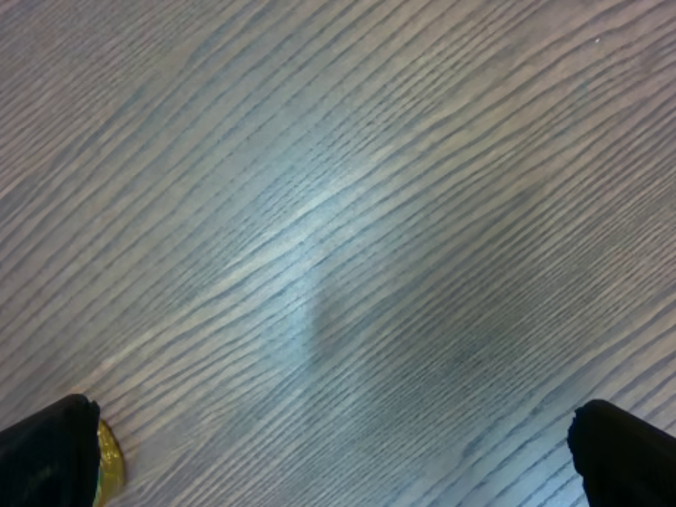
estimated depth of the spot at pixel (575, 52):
10.5 in
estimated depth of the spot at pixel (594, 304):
10.4 in
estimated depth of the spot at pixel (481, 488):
10.5 in
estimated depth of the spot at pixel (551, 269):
10.4 in
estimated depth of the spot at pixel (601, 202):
10.4 in
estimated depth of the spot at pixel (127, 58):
11.3 in
